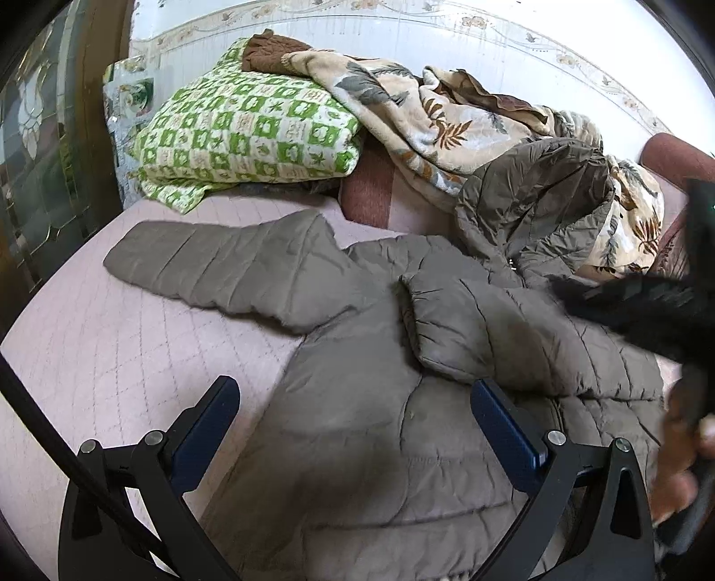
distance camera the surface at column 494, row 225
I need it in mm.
379 millimetres
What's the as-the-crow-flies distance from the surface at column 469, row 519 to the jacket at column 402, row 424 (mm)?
90 millimetres
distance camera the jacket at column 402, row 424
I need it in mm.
185 millimetres
